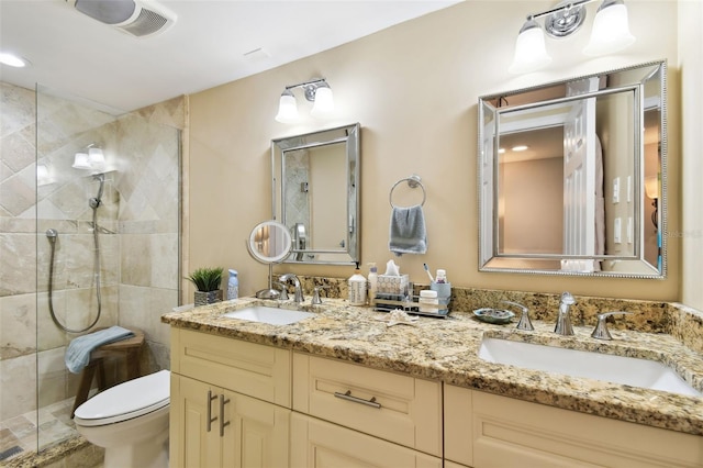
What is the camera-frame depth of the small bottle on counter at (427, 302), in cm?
122.3
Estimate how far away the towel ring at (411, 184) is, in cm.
143.2
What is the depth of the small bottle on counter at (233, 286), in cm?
184.7
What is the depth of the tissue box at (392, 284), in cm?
135.2
